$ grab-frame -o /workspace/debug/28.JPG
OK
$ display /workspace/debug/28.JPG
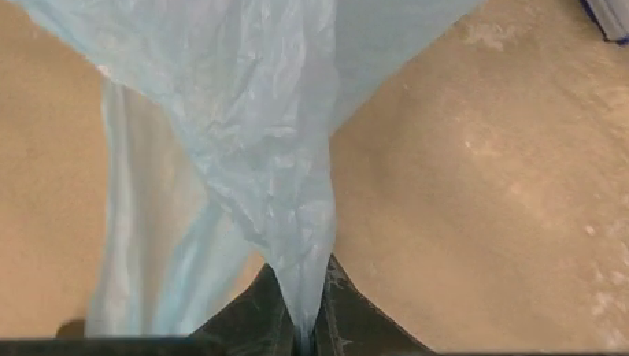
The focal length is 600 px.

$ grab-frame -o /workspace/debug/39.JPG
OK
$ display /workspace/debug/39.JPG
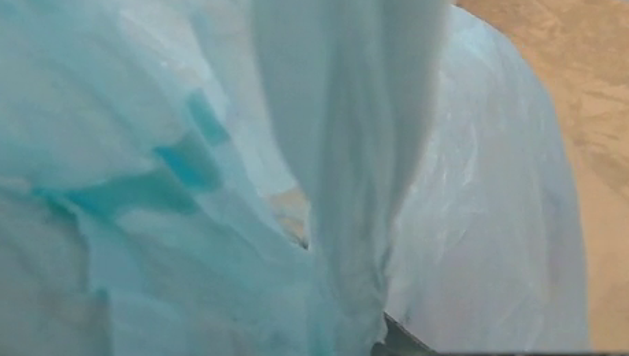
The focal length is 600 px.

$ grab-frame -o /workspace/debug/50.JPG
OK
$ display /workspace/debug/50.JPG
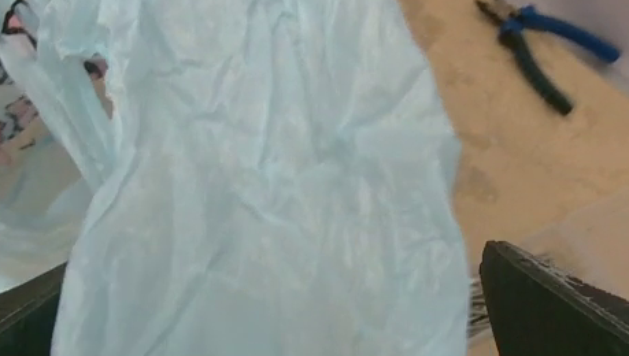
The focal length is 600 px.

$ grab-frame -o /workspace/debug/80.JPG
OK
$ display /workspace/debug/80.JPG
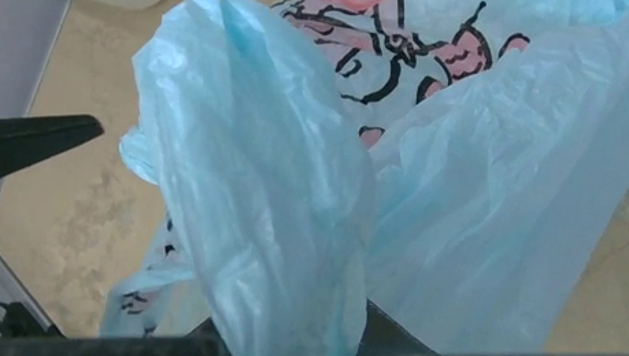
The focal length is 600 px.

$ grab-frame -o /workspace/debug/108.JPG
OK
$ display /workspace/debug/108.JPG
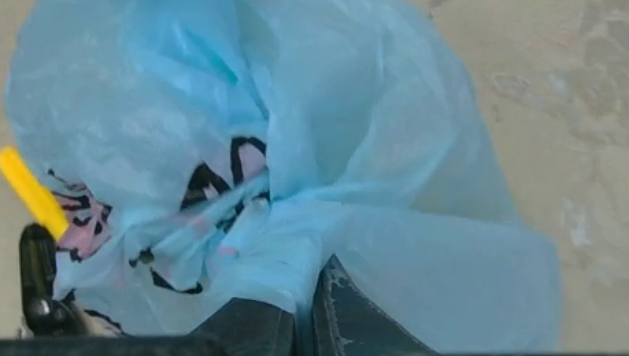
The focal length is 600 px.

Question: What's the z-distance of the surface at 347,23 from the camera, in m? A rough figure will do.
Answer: 0.18

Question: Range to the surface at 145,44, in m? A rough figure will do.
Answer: 0.16

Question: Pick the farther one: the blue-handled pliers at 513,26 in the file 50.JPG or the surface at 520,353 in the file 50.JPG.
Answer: blue-handled pliers at 513,26 in the file 50.JPG

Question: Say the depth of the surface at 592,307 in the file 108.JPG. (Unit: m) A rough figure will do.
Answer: 0.29

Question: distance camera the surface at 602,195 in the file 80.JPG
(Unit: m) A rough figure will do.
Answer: 0.22

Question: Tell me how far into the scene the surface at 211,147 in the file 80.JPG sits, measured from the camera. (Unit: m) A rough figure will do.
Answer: 0.09

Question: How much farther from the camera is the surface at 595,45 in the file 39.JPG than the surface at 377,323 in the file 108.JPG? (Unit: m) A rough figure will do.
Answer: 0.47

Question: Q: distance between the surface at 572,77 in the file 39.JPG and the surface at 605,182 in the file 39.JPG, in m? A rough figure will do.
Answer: 0.12

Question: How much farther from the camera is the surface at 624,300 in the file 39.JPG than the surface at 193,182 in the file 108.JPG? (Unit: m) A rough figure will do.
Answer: 0.27

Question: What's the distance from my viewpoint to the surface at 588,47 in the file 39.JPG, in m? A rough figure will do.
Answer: 0.57

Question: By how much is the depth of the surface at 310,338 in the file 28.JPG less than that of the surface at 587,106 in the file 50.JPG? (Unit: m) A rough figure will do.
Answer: 0.48

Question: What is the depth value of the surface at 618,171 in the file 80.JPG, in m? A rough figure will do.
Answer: 0.22

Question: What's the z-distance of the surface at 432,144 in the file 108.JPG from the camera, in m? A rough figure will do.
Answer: 0.18

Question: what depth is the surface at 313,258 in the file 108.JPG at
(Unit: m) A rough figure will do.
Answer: 0.13

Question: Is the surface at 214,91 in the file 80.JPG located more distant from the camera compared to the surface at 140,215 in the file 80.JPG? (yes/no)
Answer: no

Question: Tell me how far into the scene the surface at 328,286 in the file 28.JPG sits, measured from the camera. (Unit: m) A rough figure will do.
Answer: 0.11

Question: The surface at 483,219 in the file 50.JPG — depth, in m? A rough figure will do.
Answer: 0.50

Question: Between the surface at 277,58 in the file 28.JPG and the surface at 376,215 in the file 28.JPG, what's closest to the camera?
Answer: surface at 277,58 in the file 28.JPG

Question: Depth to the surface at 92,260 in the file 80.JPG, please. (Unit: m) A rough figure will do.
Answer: 0.60

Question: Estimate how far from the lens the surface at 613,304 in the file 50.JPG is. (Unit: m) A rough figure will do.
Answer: 0.10

